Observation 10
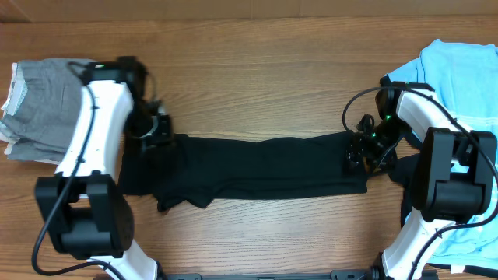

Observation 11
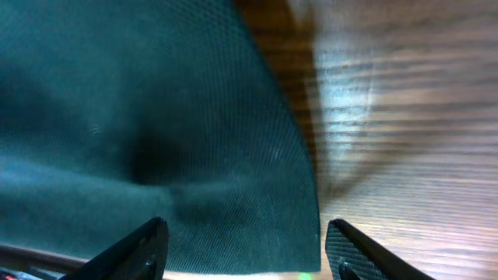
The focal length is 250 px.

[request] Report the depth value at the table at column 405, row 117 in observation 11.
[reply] Its depth is about 67 millimetres.
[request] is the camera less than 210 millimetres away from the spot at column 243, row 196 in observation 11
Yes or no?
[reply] yes
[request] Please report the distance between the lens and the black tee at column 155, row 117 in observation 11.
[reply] It's about 82 millimetres away.
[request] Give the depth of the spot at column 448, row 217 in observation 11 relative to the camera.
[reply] Close to 96 millimetres.
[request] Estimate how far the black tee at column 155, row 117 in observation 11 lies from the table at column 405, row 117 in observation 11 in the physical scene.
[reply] ~73 millimetres
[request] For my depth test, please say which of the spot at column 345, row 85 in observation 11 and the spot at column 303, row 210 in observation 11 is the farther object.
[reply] The farther one is the spot at column 303, row 210 in observation 11.
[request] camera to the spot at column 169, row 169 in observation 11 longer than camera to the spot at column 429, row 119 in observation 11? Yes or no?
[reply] yes
